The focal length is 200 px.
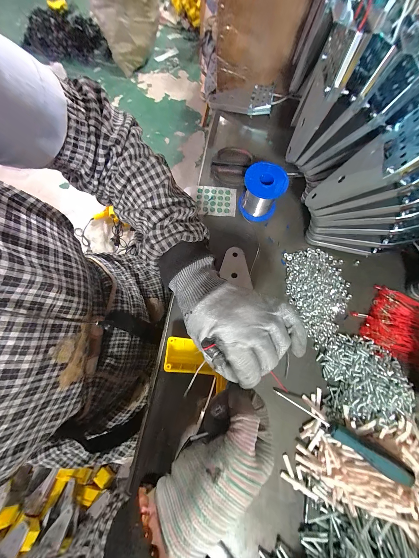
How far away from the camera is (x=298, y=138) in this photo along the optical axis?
0.855 feet

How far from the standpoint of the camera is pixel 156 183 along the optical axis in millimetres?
241

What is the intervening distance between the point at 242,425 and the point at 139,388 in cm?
27.4

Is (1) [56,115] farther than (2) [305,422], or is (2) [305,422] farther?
(2) [305,422]

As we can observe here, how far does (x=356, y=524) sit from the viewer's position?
0.217 m

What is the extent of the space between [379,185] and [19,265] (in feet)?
1.082

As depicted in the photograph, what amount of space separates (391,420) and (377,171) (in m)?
0.299

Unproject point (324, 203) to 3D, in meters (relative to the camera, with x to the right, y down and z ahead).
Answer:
(0.150, -0.099, 0.256)

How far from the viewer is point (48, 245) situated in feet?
0.581

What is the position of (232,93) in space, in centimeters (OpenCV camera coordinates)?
(4.8, -39.9, 42.0)

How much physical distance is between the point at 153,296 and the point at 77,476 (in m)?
0.949

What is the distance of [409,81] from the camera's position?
0.600 ft

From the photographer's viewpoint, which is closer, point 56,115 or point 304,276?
point 56,115

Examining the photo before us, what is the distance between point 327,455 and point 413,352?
192 millimetres

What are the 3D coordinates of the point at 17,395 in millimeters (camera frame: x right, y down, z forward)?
(-153, 93, 156)

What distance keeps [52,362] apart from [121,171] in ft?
0.683

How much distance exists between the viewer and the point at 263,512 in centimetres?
23.9

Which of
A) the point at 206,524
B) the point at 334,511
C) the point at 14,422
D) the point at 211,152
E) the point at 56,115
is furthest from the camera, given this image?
the point at 211,152

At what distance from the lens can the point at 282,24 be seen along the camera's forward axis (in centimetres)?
35.6

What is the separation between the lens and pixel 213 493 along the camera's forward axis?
0.143 m

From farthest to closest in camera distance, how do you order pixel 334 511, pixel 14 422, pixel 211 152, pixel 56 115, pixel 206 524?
pixel 211 152, pixel 334 511, pixel 56 115, pixel 14 422, pixel 206 524

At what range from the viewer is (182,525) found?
140 mm

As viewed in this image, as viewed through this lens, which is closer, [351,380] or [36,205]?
[36,205]
